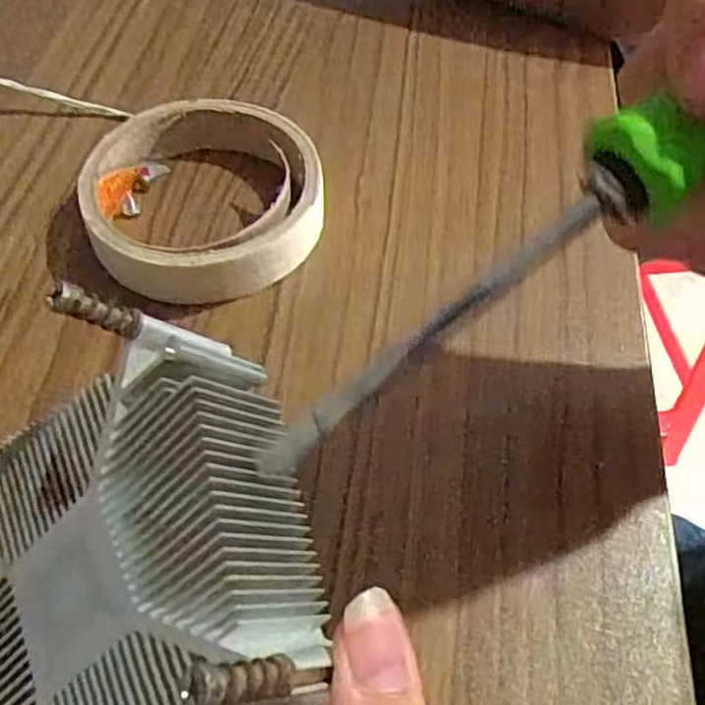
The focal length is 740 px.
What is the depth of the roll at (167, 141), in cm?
27.8
